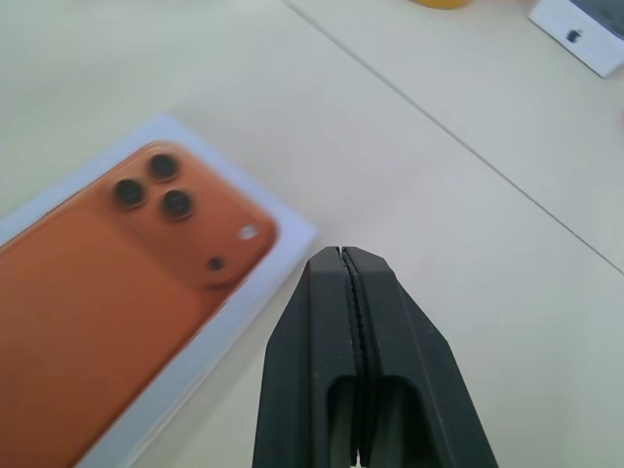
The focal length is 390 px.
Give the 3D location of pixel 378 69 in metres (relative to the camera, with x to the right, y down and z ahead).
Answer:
(0.057, -0.131, 0.306)

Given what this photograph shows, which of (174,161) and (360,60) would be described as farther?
(360,60)

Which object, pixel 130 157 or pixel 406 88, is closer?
pixel 130 157

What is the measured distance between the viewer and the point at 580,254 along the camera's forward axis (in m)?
0.262

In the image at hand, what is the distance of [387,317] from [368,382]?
0.040 feet

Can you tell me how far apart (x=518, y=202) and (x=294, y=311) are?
0.255 m

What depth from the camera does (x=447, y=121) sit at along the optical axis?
0.296 metres

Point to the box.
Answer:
(211, 341)

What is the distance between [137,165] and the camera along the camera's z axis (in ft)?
0.585

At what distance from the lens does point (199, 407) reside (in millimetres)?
158

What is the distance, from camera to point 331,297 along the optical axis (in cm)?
7.0

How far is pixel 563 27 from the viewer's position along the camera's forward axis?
15.00 inches

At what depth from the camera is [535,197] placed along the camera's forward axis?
0.915ft

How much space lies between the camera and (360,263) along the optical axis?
82 millimetres

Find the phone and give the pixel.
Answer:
(128,282)

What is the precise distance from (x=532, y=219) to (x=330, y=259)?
0.788 ft

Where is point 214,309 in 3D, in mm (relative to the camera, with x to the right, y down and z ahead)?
(-39, 32, 161)

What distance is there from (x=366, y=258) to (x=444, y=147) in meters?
0.226
